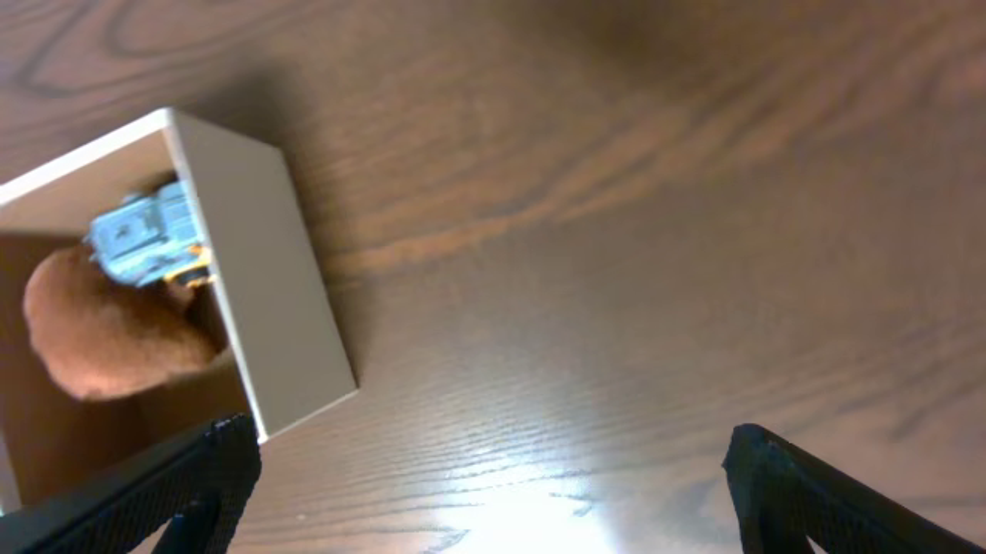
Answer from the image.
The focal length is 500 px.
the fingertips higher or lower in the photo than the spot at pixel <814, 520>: Higher.
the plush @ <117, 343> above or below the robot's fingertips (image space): Above.
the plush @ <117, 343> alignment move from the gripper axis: Left by 228 mm, then down by 93 mm.
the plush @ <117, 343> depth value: 303 mm.
